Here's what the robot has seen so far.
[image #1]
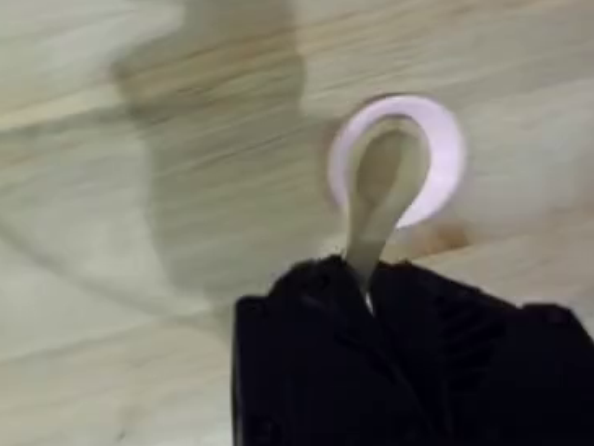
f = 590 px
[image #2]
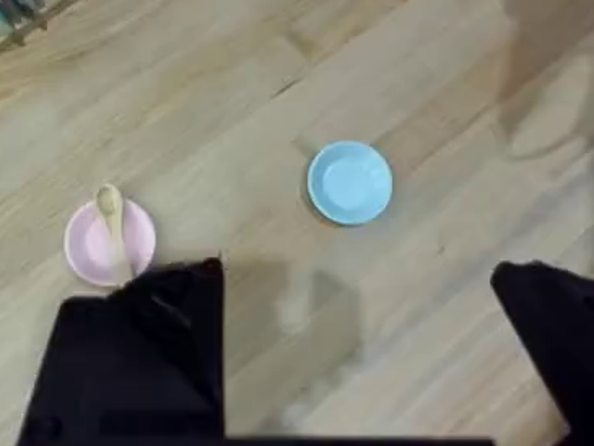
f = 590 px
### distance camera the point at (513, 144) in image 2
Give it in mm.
607 mm.

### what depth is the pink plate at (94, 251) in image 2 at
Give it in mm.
507 mm.

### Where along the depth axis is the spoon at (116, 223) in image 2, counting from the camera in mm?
511 mm.

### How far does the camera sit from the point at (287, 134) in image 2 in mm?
564 mm.

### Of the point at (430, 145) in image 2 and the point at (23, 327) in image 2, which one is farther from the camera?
The point at (430, 145) in image 2.

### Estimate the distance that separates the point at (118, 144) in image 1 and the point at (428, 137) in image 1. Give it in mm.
184 mm.

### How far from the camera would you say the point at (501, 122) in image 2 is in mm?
609 mm.

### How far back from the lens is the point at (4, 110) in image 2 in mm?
515 mm.

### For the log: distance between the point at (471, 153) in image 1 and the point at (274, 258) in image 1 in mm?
138 mm.

